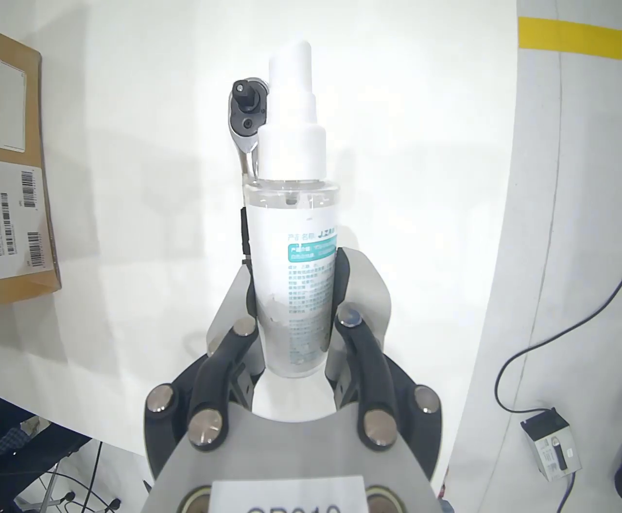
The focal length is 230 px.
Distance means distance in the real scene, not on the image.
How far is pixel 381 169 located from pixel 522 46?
911 millimetres

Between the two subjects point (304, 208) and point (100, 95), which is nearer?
point (304, 208)

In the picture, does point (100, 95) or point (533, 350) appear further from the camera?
point (533, 350)

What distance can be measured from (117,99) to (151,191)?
0.08 metres

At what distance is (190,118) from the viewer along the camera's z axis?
0.573 feet

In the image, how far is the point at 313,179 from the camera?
0.274 ft

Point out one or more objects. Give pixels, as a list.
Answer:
- clear spray bottle [291, 234]

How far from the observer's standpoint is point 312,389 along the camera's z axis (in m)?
0.20

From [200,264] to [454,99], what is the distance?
0.22 meters

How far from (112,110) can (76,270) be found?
15.5cm

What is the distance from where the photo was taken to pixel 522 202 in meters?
0.62

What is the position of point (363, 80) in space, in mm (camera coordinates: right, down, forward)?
(41, -117, 148)

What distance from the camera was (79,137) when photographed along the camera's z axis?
19.6 cm

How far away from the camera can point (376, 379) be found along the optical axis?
67 mm

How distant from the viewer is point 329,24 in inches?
5.72

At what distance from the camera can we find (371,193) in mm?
161

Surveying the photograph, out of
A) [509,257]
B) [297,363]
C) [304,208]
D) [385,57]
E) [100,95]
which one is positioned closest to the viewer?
[304,208]

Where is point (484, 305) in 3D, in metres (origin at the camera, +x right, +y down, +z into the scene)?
(0.129, 0.035, 0.159)
